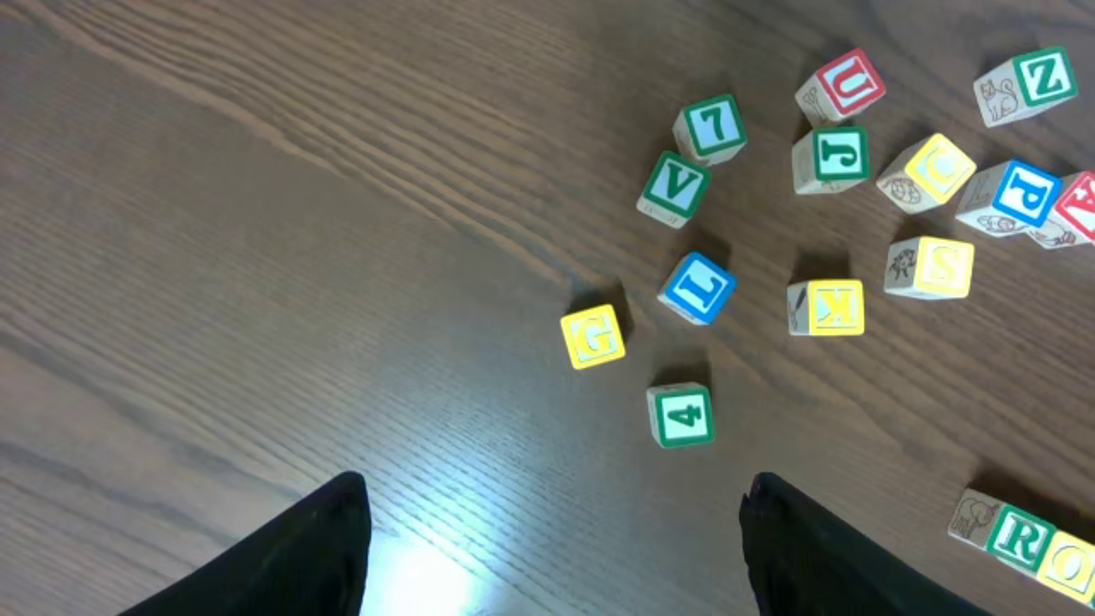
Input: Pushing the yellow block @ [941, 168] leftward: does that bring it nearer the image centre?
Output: Yes
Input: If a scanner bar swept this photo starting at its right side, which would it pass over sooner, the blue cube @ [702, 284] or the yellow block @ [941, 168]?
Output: The yellow block
